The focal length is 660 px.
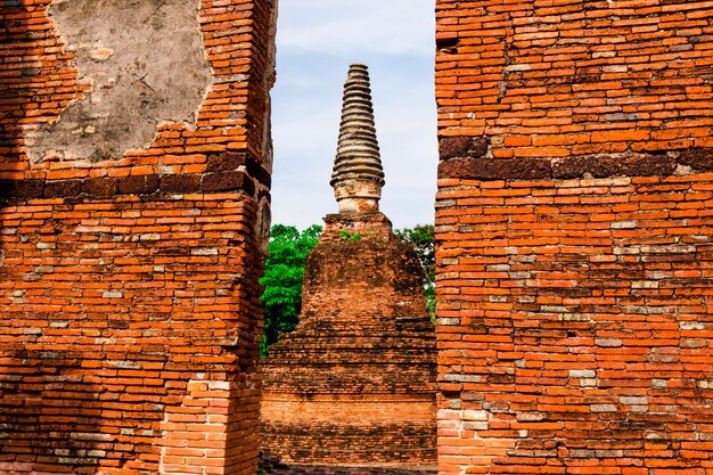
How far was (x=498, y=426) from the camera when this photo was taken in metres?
4.81

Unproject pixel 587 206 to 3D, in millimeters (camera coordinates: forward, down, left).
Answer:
(5078, -238, -1788)

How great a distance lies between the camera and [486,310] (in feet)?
16.4

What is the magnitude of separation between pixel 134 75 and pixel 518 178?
11.4 feet

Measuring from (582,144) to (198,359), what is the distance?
3.50 m

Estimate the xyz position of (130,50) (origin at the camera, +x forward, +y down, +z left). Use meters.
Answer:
(5.92, -1.69, 2.04)

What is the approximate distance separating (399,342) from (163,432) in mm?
9362

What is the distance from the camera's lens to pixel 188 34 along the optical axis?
5848 mm

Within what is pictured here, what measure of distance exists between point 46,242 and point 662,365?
5.10 meters

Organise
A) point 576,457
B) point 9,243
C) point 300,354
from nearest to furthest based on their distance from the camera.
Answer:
point 576,457 < point 9,243 < point 300,354

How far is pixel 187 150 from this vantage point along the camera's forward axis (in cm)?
563

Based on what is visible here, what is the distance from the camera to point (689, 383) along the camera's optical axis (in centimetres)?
472

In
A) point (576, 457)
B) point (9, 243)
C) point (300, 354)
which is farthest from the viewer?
point (300, 354)

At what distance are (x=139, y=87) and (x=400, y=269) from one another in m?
10.1

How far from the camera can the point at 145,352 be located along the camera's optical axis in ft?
17.5

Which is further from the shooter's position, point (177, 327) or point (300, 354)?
point (300, 354)

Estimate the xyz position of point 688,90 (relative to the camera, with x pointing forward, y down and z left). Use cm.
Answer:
(515, -116, -261)

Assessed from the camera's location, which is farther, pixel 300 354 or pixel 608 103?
pixel 300 354

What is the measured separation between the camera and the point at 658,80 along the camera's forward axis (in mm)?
5199

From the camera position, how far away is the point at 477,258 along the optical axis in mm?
5105

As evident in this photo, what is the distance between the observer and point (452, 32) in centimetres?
547

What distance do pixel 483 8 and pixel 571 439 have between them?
349cm
